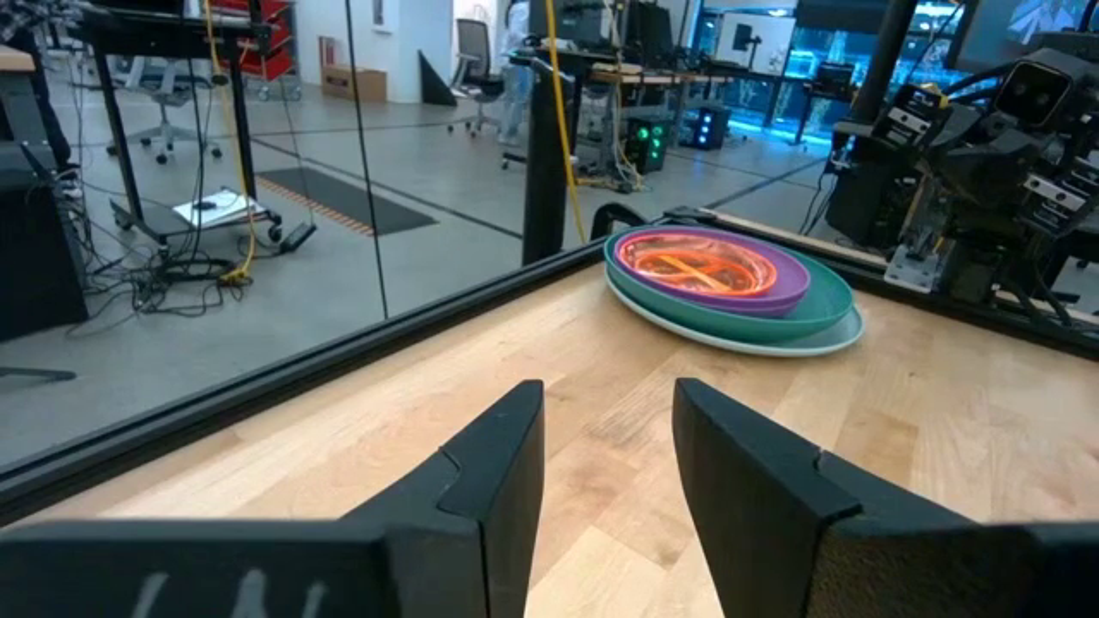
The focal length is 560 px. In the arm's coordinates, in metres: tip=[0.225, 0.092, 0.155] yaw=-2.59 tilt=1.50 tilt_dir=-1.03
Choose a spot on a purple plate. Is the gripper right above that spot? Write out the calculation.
Purple plate: at (768, 306)
Spot straight below the gripper: below the picture
Gap right in the picture ≈ 0.196 m
Gap up in the picture ≈ 0.362 m
Picture right, in the arm's axes = (cos(yaw), sin(yaw)) = (cos(-2.59), sin(-2.59)) = (-0.852, -0.524)
Picture up, in the arm's axes = (-sin(yaw), cos(yaw)) = (0.524, -0.852)
Move = gap right * picture right + gap up * picture up = 0.196 * (-0.852, -0.524) + 0.362 * (0.524, -0.852) = (0.023, -0.411) m
New position = tip + move = (0.225, 0.092) + (0.023, -0.411) = (0.248, -0.319) m
Length of the move = sqrt(0.023^2 + (-0.411)^2) = 0.412 m
Lined up (within 0.02 m)? 0.412 >= 0.02, so no
